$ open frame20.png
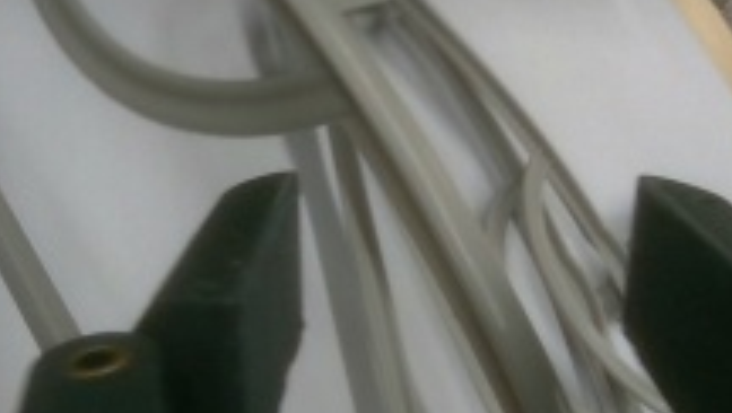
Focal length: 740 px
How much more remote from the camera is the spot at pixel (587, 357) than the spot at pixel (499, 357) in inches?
8.1
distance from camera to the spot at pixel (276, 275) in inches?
3.4
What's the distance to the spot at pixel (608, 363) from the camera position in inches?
11.1
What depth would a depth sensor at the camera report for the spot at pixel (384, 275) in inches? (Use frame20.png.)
10.6
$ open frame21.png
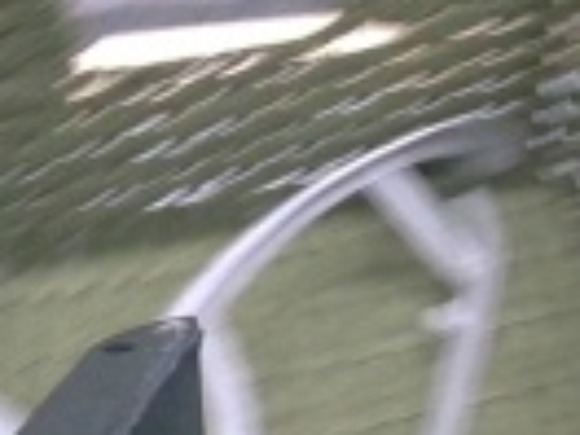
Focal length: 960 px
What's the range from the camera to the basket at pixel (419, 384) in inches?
12.3
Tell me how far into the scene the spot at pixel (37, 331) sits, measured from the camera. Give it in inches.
13.1
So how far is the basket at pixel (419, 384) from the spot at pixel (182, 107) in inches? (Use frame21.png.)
5.0
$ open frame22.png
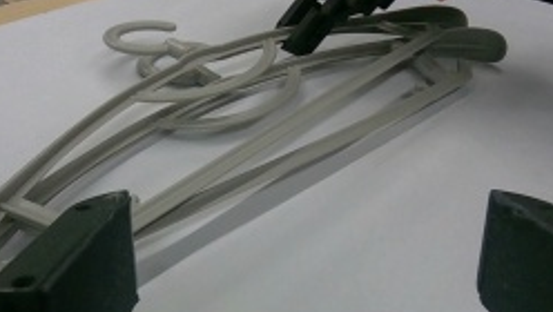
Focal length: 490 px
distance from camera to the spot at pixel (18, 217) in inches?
9.3
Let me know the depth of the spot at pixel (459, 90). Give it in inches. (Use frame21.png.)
14.1
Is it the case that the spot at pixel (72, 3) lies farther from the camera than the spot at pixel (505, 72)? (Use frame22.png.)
Yes.
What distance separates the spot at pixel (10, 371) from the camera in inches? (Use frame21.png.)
12.6
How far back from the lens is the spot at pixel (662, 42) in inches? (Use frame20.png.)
18.1
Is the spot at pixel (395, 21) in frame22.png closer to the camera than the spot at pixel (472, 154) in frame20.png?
No.
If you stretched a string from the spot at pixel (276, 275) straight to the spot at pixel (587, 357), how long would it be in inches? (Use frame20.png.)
8.9
